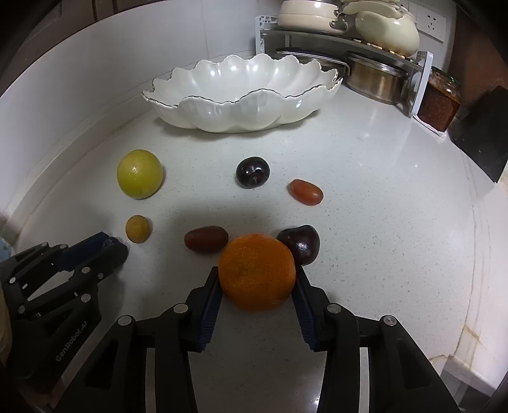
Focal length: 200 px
<question>In this image, which is closer: the blueberry at column 253, row 171 or the white scalloped bowl?</question>
<answer>The blueberry.</answer>
<question>How wide should I open the fingers to get around the blueberry at column 253, row 171? Answer in cm. Roughly is fine.</question>
<answer>3 centimeters.</answer>
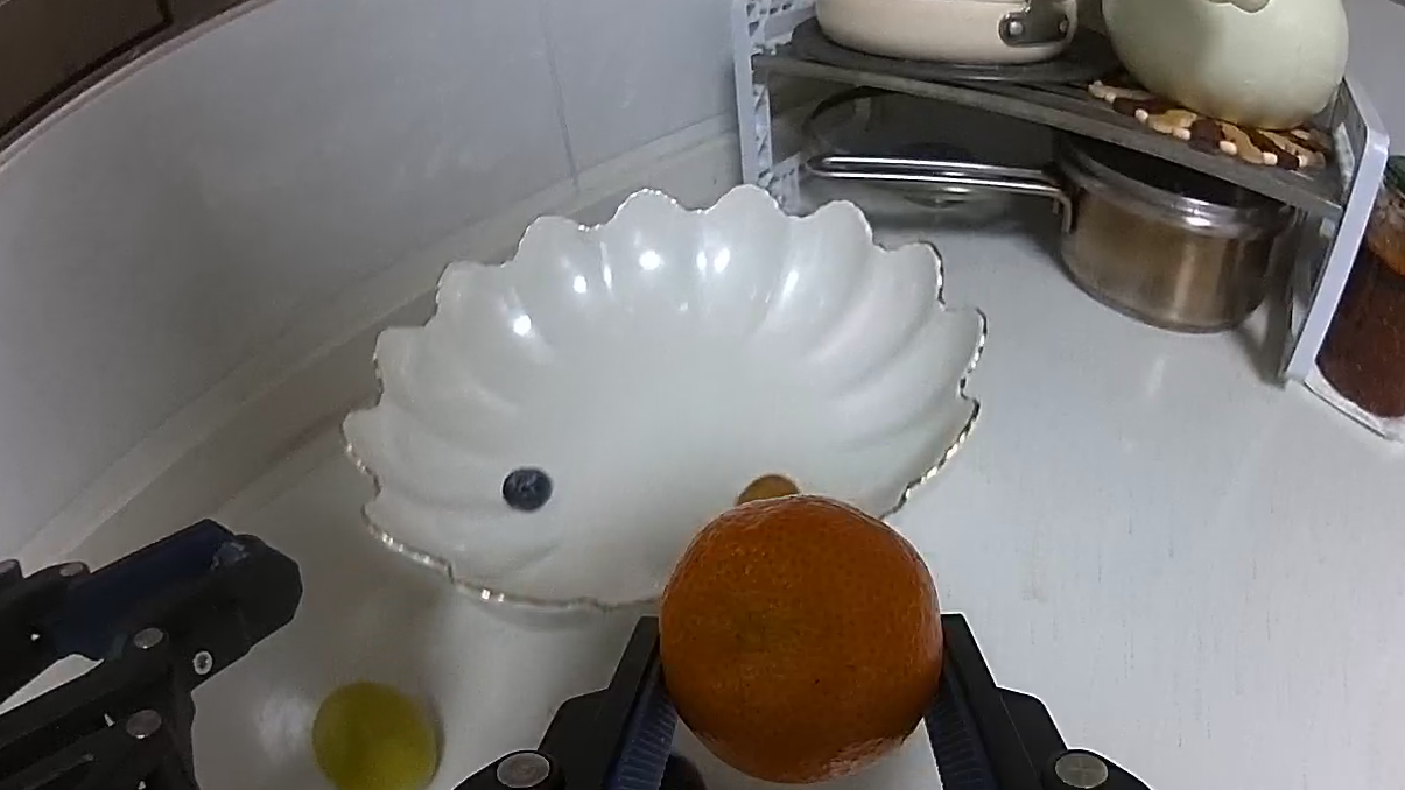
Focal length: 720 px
<question>In this image, which is closer: the orange at column 799, row 614 or the bowl at column 591, row 393?</question>
<answer>The orange.</answer>
<question>How wide should I open the fingers to get around the orange at column 799, row 614? Answer in cm. Roughly is fine.</question>
<answer>4 centimeters.</answer>
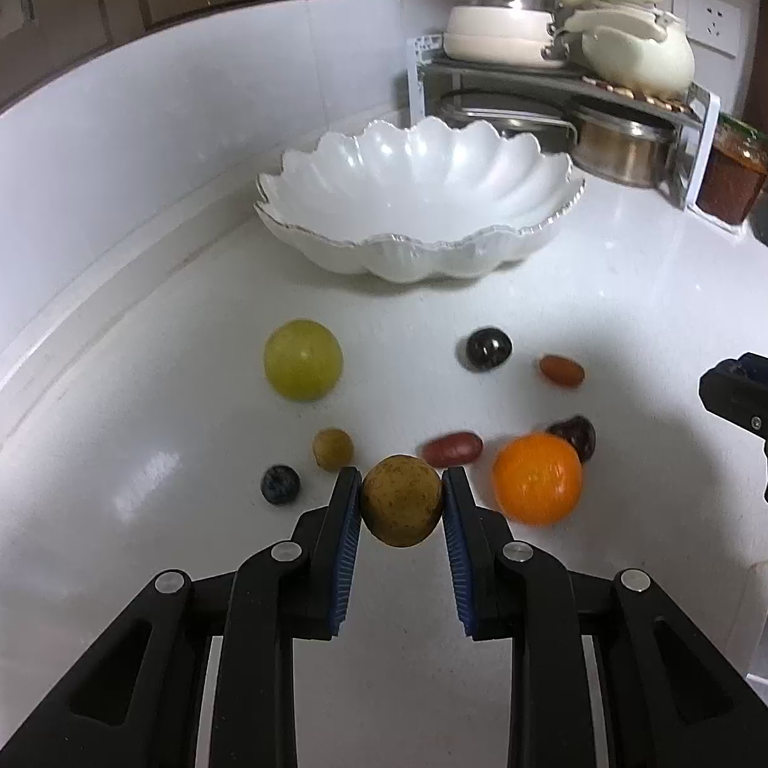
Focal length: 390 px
<question>In this image, which is closer: the blueberry at column 279, row 484 or the white scalloped bowl?</question>
<answer>The blueberry.</answer>
<question>How wide should I open the fingers to get around the green-yellow fruit at column 301, row 352? Answer in cm. Roughly is fine.</question>
<answer>5 centimeters.</answer>
